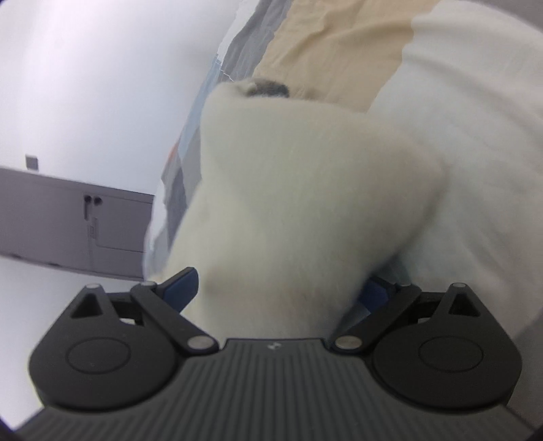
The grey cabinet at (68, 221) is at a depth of 47.2 in.
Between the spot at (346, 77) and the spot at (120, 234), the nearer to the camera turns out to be the spot at (346, 77).
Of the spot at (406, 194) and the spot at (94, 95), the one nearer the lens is the spot at (406, 194).
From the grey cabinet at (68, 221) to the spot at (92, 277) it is 24.9 in.
